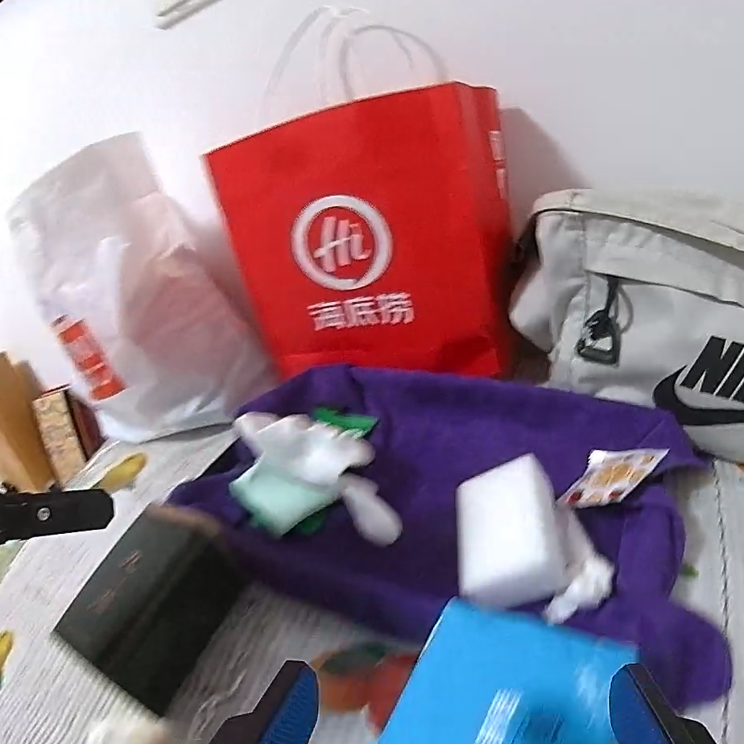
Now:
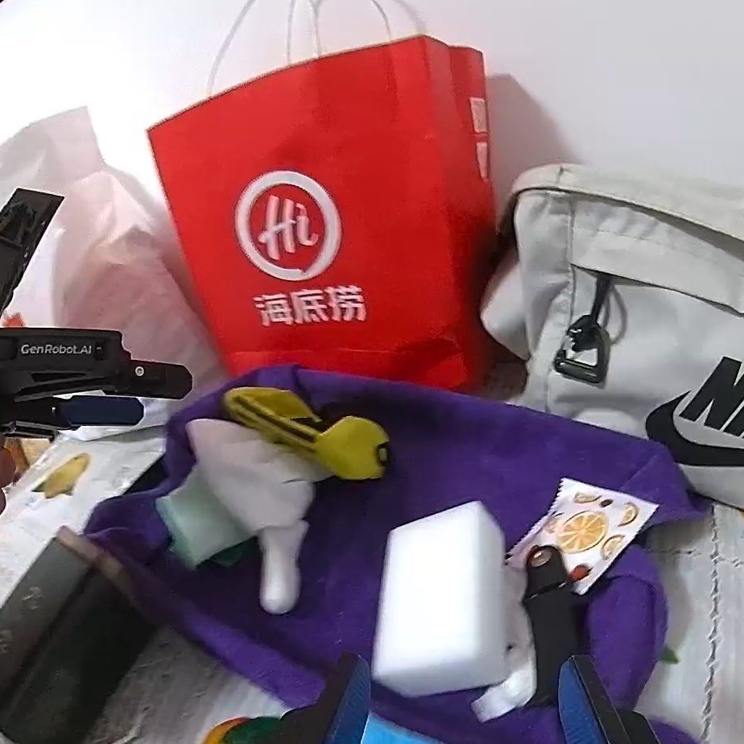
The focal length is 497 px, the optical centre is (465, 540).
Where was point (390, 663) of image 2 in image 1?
[474, 582]
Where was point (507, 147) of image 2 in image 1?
[519, 170]
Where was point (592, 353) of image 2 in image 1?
[607, 340]
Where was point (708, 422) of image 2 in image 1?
[703, 389]
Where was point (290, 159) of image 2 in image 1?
[343, 186]
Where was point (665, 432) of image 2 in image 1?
[669, 401]
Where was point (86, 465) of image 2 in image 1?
[143, 463]
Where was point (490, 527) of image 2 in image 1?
[542, 475]
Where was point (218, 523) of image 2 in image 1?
[299, 494]
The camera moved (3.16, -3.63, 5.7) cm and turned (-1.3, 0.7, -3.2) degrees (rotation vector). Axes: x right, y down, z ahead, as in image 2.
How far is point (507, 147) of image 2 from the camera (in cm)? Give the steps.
Same point in image 1: (519, 170)
Lens distortion: too large to triangulate
Estimated depth ≈ 29.8 cm
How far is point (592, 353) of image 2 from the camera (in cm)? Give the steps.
Same point in image 1: (607, 340)
Lens distortion: too large to triangulate
Estimated depth ≈ 26.2 cm
